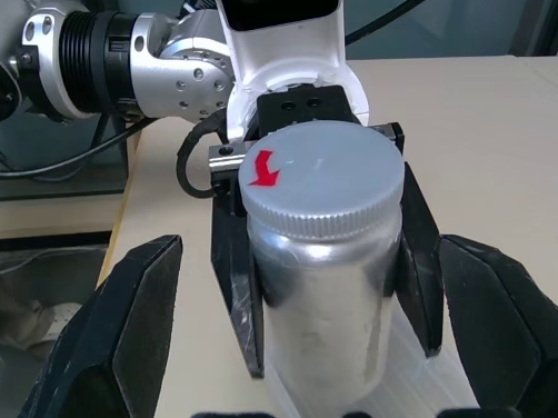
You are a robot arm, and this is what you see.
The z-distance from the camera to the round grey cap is 123mm.
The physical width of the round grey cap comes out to 46mm.
